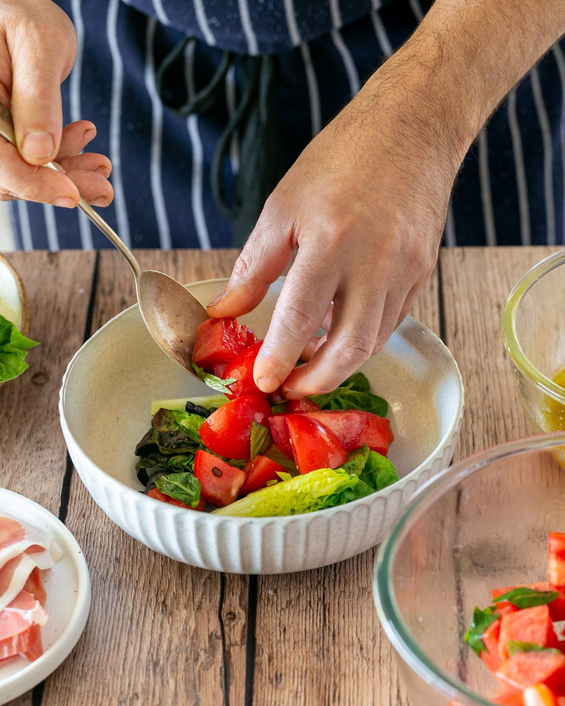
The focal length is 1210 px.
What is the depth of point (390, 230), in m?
0.572
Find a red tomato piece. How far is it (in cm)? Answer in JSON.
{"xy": [357, 429], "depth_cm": 61.1}
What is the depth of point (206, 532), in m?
0.546
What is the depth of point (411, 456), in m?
0.629
